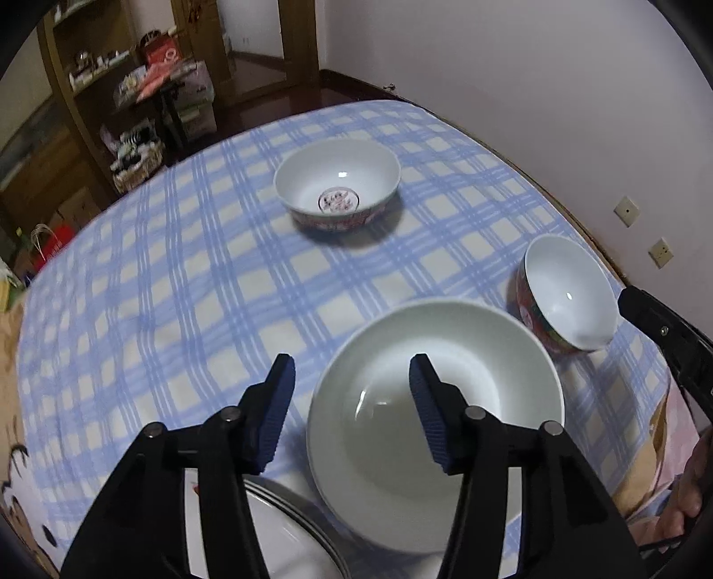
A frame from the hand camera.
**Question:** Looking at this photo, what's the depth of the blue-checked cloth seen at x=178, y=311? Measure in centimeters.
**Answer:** 21.9

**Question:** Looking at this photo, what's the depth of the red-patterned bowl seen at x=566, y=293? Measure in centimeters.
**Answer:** 21.7

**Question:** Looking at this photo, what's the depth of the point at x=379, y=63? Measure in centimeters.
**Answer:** 116.8

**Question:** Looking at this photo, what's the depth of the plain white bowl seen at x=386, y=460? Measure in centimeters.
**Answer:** 15.4

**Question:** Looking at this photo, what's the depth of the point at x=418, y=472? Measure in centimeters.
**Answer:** 15.1

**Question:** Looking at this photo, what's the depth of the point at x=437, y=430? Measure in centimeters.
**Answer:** 7.5

